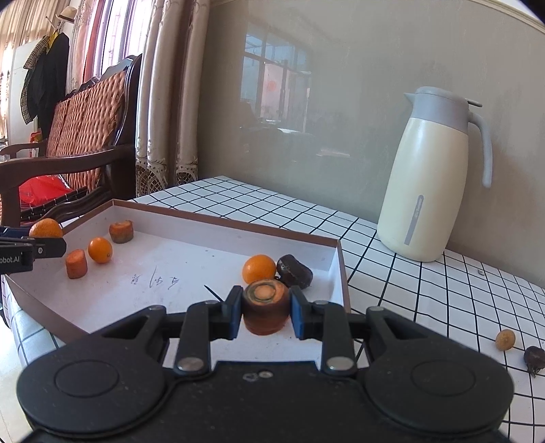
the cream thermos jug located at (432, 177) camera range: 310 mm
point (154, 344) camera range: 70 mm
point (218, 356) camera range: 189 mm
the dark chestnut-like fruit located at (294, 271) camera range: 263 mm
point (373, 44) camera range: 387 mm
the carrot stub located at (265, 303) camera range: 125 mm
